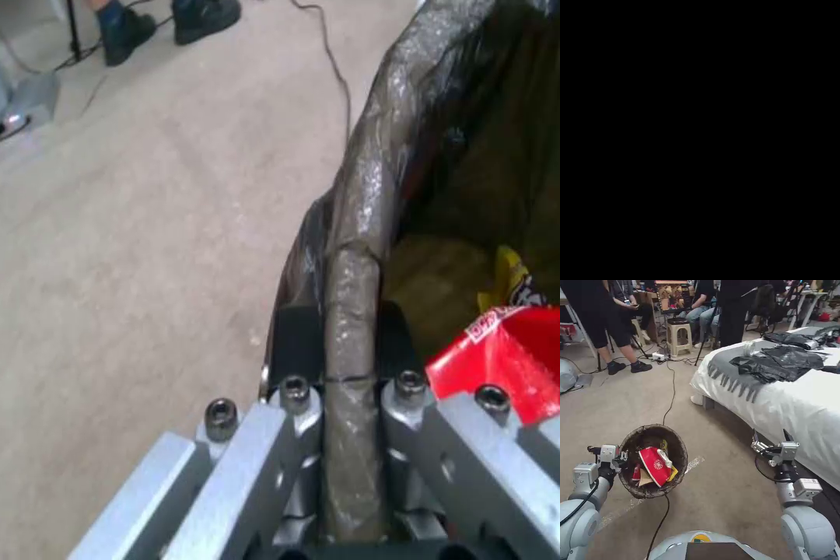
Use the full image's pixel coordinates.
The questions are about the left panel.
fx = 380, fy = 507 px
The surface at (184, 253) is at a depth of 851 millimetres.
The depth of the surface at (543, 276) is 231 millimetres.
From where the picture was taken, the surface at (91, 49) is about 1565 millimetres away.
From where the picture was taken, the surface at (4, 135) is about 1296 millimetres away.
